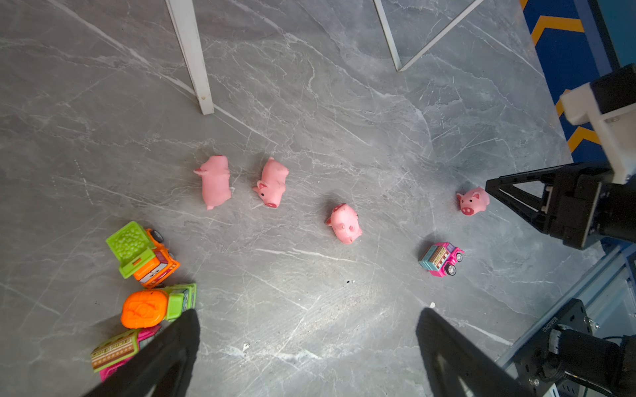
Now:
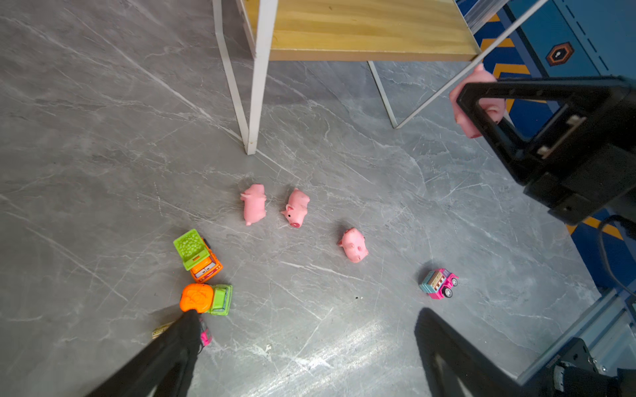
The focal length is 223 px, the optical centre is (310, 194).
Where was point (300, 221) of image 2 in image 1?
[277, 201]
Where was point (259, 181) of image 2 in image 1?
[222, 150]
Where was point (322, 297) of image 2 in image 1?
[308, 285]
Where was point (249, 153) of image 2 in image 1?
[205, 112]
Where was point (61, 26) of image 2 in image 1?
out of view
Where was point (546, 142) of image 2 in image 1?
moved
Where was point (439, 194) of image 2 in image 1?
[447, 154]
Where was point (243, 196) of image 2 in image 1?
[199, 173]
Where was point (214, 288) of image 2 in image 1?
[167, 293]
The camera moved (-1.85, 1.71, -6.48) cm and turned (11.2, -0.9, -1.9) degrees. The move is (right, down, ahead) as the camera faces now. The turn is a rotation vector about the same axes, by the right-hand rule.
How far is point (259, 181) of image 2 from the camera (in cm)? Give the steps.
Match in image 1: (222, 150)
Lens distortion: small
With the camera's turn undone = (222, 150) rotated by (-11.2, 0.9, 1.9) degrees = (228, 192)
Shift in x = 228 - 259 = -31 px
Pixels from centre = 228 - 310 = -82 px
Depth = (focal length * move right - pixels from centre * move ahead) / shift = (223 * (-1.85) - (-82) * (-6.48)) / (-31) = (-412.55 - 531.36) / (-31) = -943.91 / (-31) = 30.4 cm
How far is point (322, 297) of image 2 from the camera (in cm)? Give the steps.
Match in image 1: (308, 285)
Lens distortion: small, but non-square pixels can throw off triangulation
Estimated depth ≈ 29.7 cm
